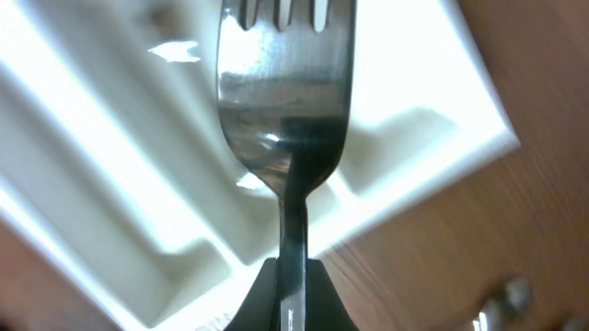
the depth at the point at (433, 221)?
27.7 centimetres from the camera.
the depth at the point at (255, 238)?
26.4 centimetres from the camera.
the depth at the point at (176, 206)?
27.0 centimetres from the camera.
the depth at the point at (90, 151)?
25.5 centimetres from the camera.
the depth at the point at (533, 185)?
26.8 centimetres from the camera.
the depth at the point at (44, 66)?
23.5 centimetres from the camera.
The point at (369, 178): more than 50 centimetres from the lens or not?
no
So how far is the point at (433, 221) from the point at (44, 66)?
Approximately 35.6 centimetres.
